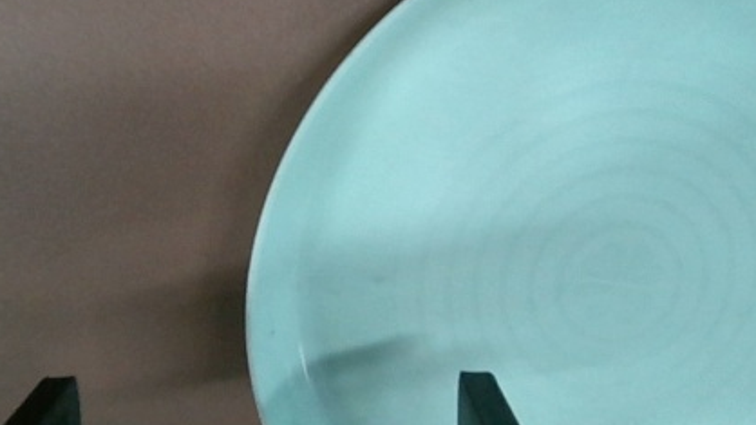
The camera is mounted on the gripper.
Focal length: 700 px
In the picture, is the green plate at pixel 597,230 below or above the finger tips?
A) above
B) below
A) above
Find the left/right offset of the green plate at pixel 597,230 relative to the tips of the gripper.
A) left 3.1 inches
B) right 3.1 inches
B) right 3.1 inches
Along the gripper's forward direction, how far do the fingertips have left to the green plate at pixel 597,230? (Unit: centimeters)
0.9 centimeters
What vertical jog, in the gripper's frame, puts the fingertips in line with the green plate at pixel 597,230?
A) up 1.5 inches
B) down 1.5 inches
A) up 1.5 inches
